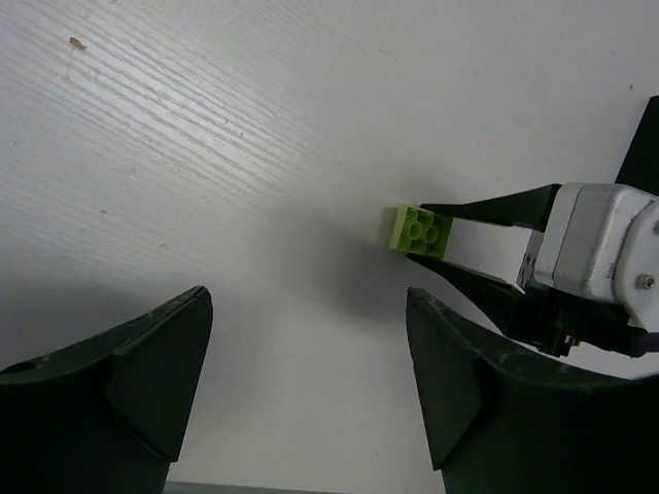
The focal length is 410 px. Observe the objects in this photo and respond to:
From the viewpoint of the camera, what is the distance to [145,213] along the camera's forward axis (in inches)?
8.48

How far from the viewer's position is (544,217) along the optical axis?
202mm

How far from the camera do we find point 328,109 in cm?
26.0

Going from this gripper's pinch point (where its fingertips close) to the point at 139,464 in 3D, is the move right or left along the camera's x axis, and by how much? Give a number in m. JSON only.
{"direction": "left", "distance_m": 0.037}

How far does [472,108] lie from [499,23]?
7.4 centimetres

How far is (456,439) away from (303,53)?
9.01 inches

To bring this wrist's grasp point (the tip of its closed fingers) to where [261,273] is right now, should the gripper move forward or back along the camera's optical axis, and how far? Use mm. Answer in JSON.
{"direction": "forward", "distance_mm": 105}

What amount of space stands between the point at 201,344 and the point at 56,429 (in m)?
0.073

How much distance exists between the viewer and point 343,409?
1.003ft

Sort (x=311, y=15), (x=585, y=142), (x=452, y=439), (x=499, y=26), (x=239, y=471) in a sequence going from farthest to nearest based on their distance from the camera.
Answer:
(x=585, y=142), (x=499, y=26), (x=239, y=471), (x=311, y=15), (x=452, y=439)

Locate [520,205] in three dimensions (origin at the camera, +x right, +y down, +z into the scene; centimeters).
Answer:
(11.0, -2.5, 22.2)

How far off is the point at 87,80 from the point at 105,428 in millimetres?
178

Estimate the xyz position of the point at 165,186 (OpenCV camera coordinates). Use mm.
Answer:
(-85, -35, 218)

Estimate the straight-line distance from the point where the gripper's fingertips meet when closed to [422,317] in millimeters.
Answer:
45

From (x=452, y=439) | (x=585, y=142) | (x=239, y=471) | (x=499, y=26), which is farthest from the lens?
(x=585, y=142)

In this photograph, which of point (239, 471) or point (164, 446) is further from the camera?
point (239, 471)

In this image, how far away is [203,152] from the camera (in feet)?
0.740

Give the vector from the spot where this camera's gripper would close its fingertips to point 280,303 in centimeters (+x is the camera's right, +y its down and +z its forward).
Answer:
(-2.2, 1.7, 11.5)

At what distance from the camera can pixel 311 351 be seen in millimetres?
283

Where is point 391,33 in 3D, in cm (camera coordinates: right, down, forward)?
(4.8, -14.9, 27.5)

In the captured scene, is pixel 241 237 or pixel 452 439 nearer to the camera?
pixel 452 439

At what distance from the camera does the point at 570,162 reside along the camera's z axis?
0.406 meters

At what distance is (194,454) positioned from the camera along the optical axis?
0.251 metres

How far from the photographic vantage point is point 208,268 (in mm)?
237

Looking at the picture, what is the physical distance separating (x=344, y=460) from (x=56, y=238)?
0.255 meters

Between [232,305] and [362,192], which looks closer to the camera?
[232,305]

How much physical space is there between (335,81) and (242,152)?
79 mm
